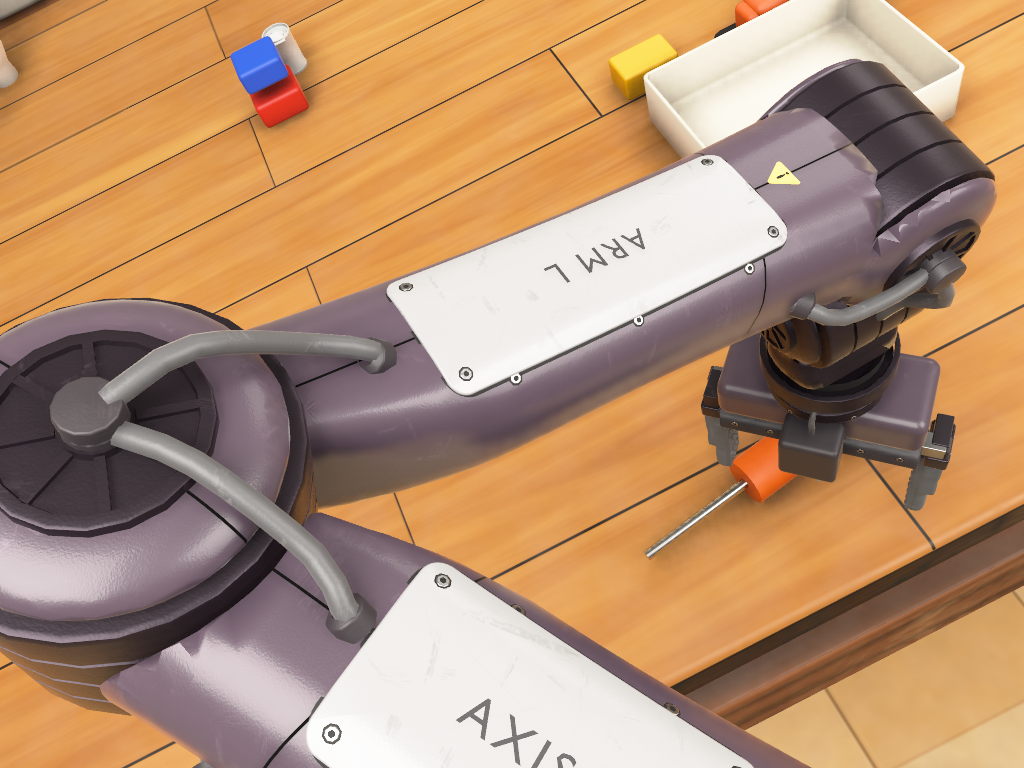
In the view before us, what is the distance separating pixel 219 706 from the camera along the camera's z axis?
201mm

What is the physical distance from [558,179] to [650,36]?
0.21 m

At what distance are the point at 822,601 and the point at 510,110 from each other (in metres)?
0.59

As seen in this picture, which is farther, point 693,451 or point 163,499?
point 693,451

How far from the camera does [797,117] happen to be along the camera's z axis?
0.33 metres

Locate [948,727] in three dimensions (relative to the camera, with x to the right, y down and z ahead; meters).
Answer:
(0.585, 0.460, 1.215)

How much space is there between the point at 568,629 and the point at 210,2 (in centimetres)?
120.0

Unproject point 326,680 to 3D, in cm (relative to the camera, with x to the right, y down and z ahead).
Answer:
(-4.1, 6.6, 20.1)

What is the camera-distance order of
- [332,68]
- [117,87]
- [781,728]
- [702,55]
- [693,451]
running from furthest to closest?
[781,728], [117,87], [332,68], [702,55], [693,451]

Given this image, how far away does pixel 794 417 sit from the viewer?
0.50 meters

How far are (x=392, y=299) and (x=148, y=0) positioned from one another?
1191mm

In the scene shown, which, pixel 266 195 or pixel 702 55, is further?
pixel 266 195

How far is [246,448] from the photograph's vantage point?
0.21m

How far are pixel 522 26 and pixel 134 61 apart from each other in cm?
52.5

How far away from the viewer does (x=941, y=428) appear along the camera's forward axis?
503mm

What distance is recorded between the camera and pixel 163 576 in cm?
19.8

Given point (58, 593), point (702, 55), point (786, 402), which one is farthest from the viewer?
point (702, 55)

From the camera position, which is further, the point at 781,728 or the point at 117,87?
the point at 781,728

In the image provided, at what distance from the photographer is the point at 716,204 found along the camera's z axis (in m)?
0.30

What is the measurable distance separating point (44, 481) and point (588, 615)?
0.51m

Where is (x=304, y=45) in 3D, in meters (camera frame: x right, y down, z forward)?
(-0.251, -0.410, 1.099)

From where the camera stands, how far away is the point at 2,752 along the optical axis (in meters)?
0.72

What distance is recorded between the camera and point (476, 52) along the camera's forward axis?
1.01m
